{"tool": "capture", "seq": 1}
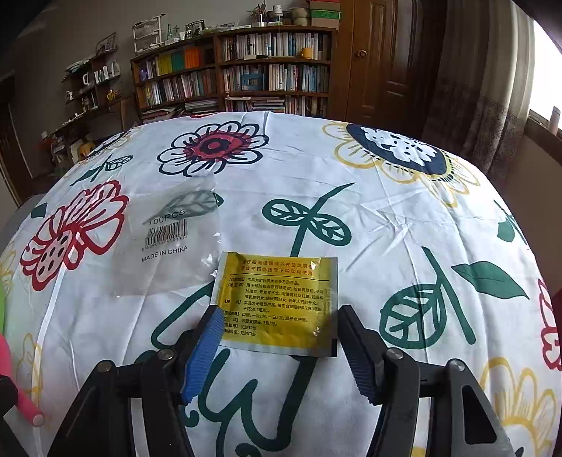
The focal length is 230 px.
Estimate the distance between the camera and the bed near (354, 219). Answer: About 0.171 metres from the camera.
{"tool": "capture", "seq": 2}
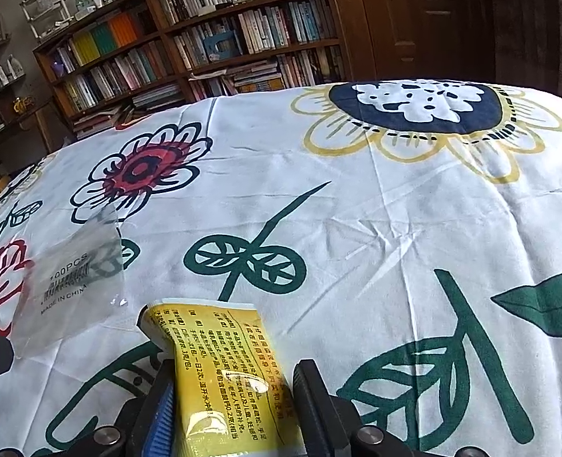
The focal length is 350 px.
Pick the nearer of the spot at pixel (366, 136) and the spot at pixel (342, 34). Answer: The closer one is the spot at pixel (366, 136).
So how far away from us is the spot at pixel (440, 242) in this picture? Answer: The spot at pixel (440, 242) sits about 0.158 metres away.
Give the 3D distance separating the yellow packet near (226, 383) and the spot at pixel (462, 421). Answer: Straight line: 0.083 metres.
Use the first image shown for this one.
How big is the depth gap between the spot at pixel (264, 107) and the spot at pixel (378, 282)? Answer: About 1.377 metres further away.
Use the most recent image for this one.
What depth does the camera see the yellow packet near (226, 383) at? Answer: The yellow packet near (226, 383) sits about 0.102 metres away.
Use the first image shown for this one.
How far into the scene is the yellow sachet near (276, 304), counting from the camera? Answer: Maybe 0.122 metres.
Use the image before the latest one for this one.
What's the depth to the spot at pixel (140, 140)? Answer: It's about 0.324 metres away.
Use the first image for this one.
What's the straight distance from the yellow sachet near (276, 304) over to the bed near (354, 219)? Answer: Somewhere around 0.092 metres.
